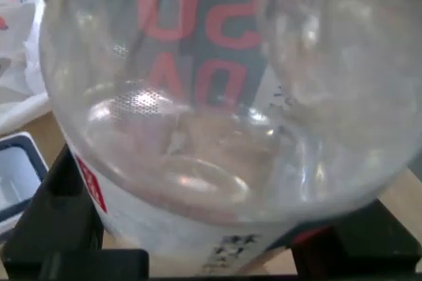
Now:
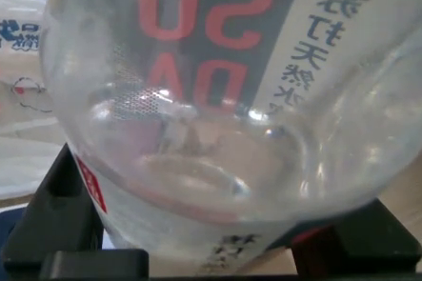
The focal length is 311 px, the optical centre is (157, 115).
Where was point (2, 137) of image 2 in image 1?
out of view
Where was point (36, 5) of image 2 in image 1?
out of view
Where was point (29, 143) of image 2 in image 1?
out of view
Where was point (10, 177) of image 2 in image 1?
out of view
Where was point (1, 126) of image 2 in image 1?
out of view
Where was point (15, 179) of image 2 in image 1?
out of view
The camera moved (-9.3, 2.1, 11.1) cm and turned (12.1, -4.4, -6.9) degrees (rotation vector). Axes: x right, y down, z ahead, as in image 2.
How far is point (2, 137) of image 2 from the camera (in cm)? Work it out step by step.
Same point in image 1: out of view, so can't triangulate
Depth ~ 30.8 cm
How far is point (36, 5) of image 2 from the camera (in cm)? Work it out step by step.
Same point in image 1: out of view, so can't triangulate
Depth ~ 31.1 cm
